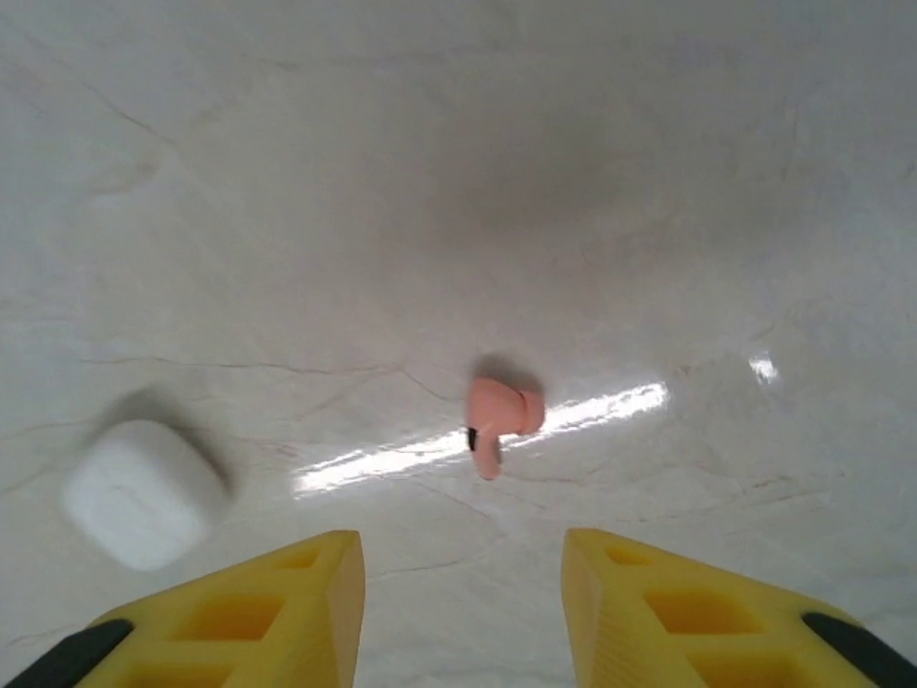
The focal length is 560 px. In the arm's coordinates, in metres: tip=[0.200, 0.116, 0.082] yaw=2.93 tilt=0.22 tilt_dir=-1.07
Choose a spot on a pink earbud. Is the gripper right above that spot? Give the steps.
Pink earbud: at (502, 409)
Going straight down, the gripper lands at: (493, 406)
Error right in the picture ≈ 0.002 m
Error up in the picture ≈ -0.001 m
Picture right, in the arm's axes = (cos(yaw), sin(yaw)) = (cos(2.93), sin(2.93)) = (-0.978, 0.210)
Picture up, in the arm's axes = (-sin(yaw), cos(yaw)) = (-0.210, -0.978)
Move = error right × picture right + error up × picture up = 0.002 × (-0.978, 0.210) + (-0.001) × (-0.210, -0.978) = (-0.002, 0.001) m
New position = tip + move = (0.200, 0.116) + (-0.002, 0.001) = (0.198, 0.117) m
Length of the move = √((-0.002)² + 0.001²) = 0.002 m
Lined up (within 0.02 m)? 0.002 < 0.02, so yes
